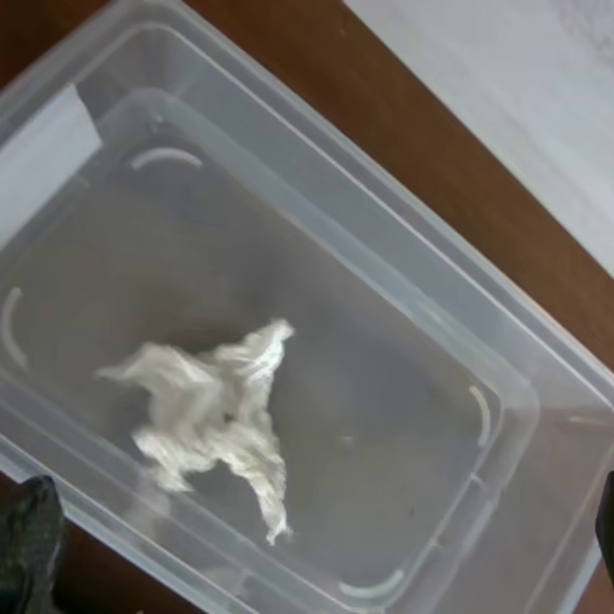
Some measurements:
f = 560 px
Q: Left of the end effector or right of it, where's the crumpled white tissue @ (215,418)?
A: Left
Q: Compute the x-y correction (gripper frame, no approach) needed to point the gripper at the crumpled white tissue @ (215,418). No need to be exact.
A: Left: 6 centimeters / down: 11 centimeters
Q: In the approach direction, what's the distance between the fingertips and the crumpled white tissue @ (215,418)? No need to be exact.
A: Roughly 17 centimeters
